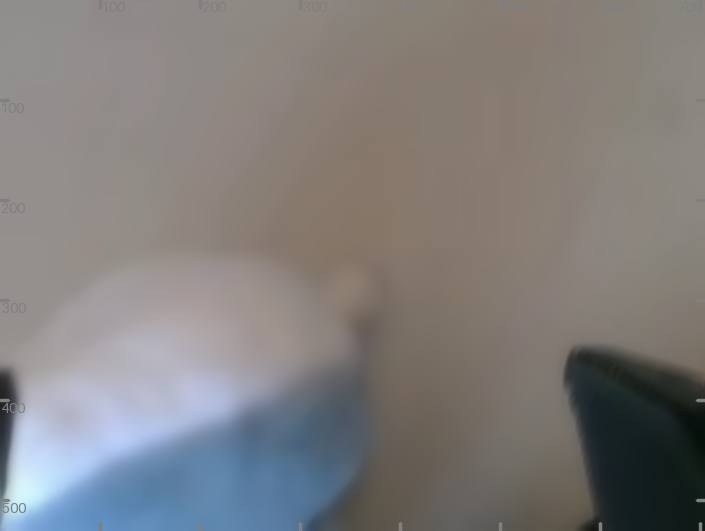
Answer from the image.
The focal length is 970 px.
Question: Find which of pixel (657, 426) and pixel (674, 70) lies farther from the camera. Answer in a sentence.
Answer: Seen from the camera, of pixel (657, 426) and pixel (674, 70) the further one is pixel (674, 70).

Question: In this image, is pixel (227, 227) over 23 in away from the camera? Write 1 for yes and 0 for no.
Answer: 0

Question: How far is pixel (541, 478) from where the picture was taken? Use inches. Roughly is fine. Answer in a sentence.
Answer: From where the picture was taken, pixel (541, 478) is about 9 in away.

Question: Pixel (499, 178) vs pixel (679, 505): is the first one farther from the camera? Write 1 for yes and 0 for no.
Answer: 1

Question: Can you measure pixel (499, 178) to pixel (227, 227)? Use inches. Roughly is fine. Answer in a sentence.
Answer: The vector from pixel (499, 178) to pixel (227, 227) has a length of 3 in.

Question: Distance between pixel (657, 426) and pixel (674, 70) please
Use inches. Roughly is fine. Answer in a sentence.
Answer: The distance from pixel (657, 426) to pixel (674, 70) is 8 in.

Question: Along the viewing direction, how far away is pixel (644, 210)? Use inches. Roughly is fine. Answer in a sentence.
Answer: Pixel (644, 210) has a depth from the camera of 10 in.

